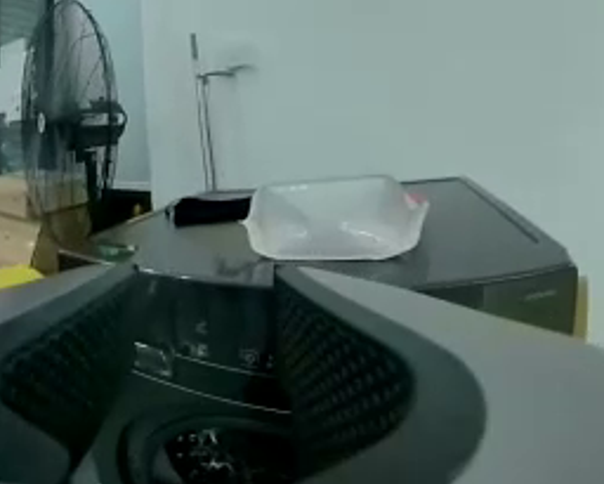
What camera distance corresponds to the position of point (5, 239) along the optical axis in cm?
123.4

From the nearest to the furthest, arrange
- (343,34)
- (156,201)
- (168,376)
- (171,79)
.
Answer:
(168,376) → (343,34) → (171,79) → (156,201)

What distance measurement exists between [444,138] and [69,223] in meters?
1.402

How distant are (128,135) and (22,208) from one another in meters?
0.591

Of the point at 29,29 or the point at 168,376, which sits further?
the point at 29,29

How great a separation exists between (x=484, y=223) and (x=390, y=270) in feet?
0.554

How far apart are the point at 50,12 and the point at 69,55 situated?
32.9cm

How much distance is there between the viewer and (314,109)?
3.307 feet

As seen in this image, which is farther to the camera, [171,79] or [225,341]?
[171,79]

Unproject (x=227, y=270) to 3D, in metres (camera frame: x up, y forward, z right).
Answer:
(-0.031, 0.384, -0.076)

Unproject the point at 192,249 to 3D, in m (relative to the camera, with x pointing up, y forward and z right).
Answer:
(-0.013, 0.452, -0.135)

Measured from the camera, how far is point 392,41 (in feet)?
2.958

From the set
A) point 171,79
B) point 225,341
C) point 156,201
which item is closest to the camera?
point 225,341

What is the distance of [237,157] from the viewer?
1101 mm

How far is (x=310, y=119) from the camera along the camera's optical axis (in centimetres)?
101.9

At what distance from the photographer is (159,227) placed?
22.00 inches

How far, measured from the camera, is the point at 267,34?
95.5 cm

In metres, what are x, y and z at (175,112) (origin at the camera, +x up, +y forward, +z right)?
(0.416, 1.083, -0.413)

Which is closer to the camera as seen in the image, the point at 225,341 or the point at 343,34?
the point at 225,341

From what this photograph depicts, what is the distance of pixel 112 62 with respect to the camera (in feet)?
4.495

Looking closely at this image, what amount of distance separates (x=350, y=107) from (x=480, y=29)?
42.2 centimetres

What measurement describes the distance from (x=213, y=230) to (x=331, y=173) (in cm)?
59.6

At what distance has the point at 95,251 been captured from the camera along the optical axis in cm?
43.5
